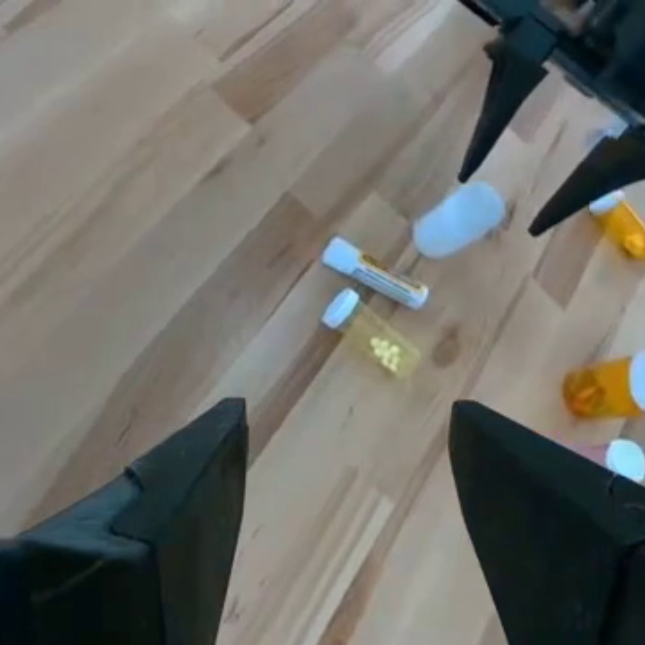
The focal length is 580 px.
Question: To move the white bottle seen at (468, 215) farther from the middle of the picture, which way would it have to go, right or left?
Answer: Right.

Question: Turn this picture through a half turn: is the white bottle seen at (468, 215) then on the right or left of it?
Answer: Left.

